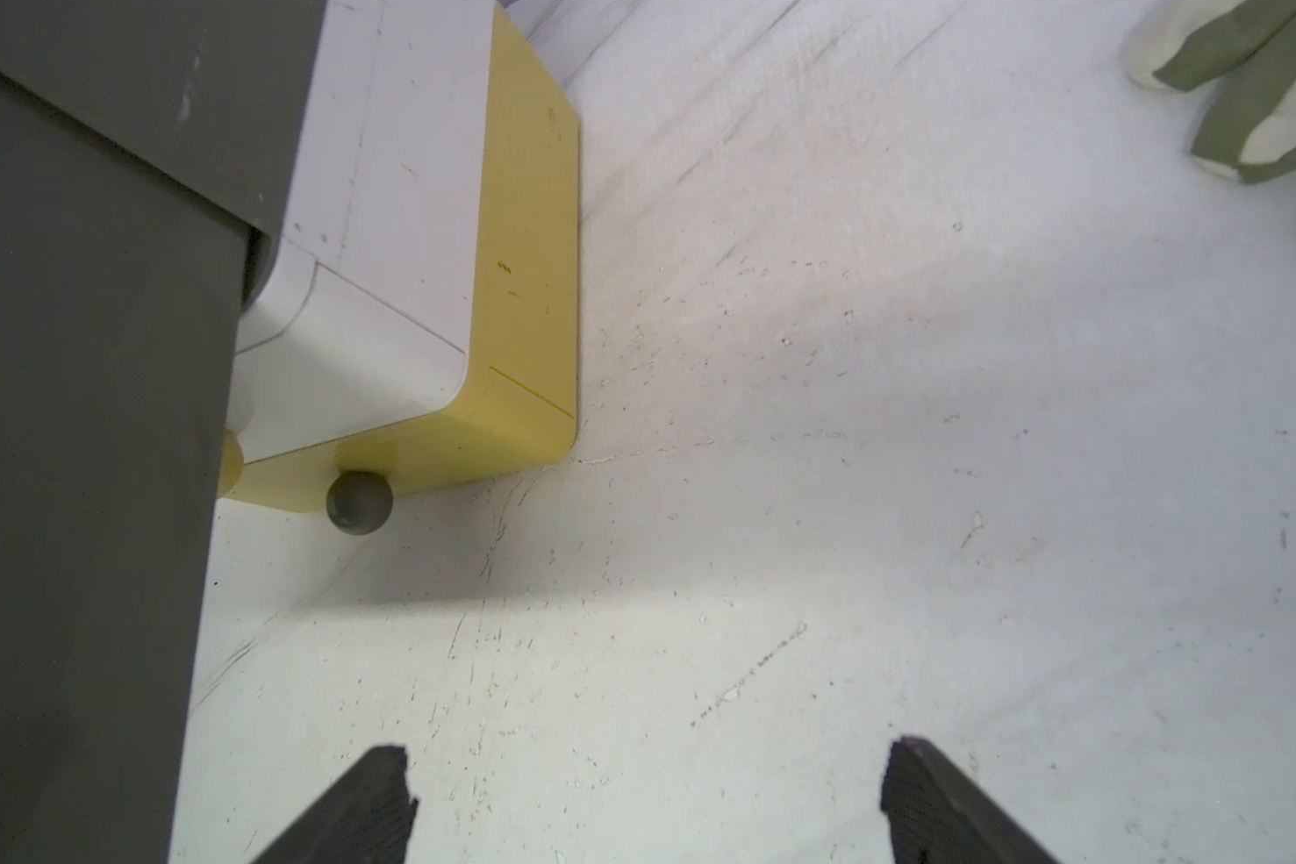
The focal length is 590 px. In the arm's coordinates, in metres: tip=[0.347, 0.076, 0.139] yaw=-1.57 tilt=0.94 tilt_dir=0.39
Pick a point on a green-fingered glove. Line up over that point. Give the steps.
Green-fingered glove: pixel (1256, 130)
Spot straight below the gripper: (816, 730)
Offset right in the image ≈ 0.152 m
Offset up in the image ≈ 0.160 m
Image right, in the arm's axes = (cos(yaw), sin(yaw)) = (cos(-1.57), sin(-1.57)) = (0.001, -1.000)
Image up, in the arm's axes = (-sin(yaw), cos(yaw)) = (1.000, 0.001)
Move = offset right * image right + offset up * image up = 0.152 * (0.001, -1.000) + 0.160 * (1.000, 0.001) = (0.160, -0.152) m
Target = tip + move = (0.347, 0.076) + (0.160, -0.152) = (0.507, -0.076) m
Distance to move = sqrt(0.160^2 + (-0.152)^2) = 0.221 m
Already lined up (within 0.02 m)? 0.221 >= 0.02, so no
